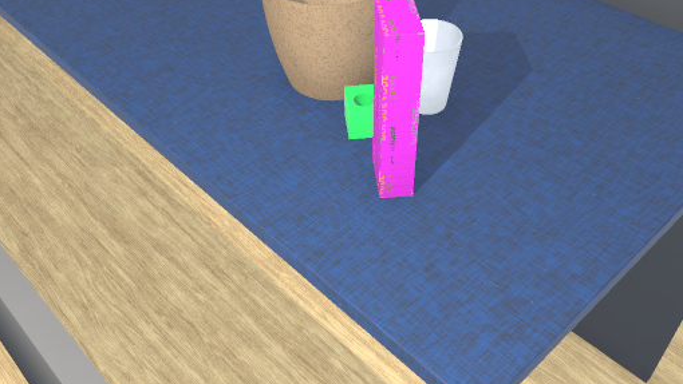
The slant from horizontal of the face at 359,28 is 86 deg.
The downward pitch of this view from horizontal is 45 deg.
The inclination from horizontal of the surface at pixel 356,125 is 90 deg.
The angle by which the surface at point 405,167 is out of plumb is 0 deg.
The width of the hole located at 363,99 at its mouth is 2.8 centimetres.
